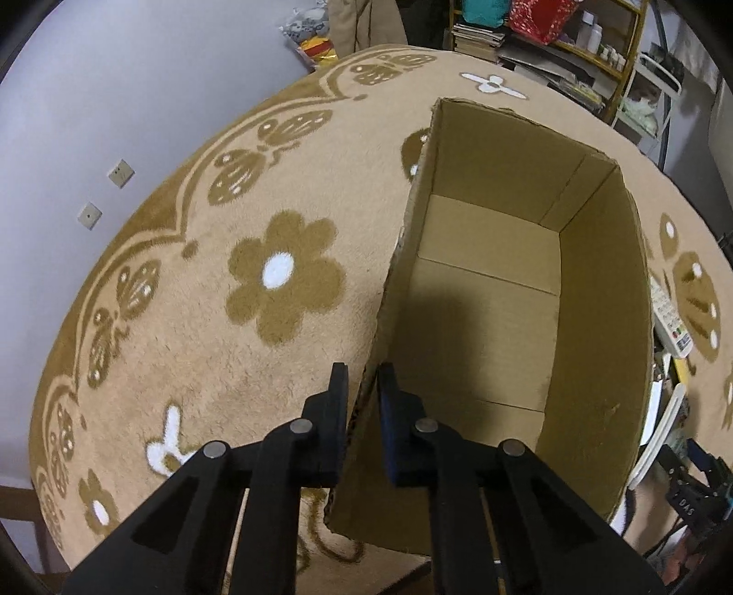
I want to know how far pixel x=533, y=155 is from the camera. 155 mm.
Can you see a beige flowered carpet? Yep.
